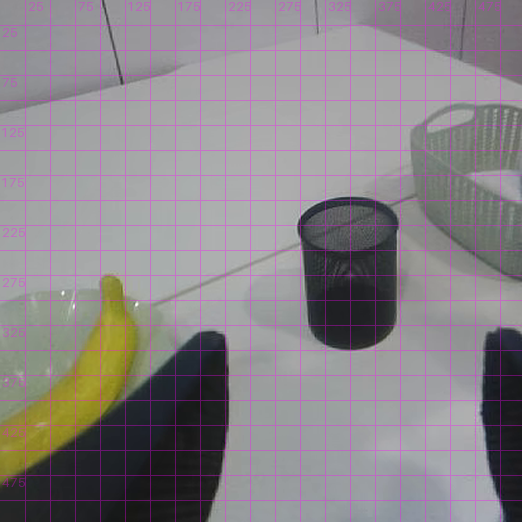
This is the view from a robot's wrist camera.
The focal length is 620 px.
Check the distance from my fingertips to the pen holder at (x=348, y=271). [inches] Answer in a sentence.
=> The separation between the fingertips and the pen holder at (x=348, y=271) measures 14.4 inches.
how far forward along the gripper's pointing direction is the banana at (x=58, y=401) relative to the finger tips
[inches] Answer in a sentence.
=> In the gripper's forward direction, the gap from the tips to the banana at (x=58, y=401) measures 10.5 inches.
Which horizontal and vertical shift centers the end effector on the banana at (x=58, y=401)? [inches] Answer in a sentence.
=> To aim the arm at the banana at (x=58, y=401), jog it 8.1 inches to the left and 8.5 inches down.
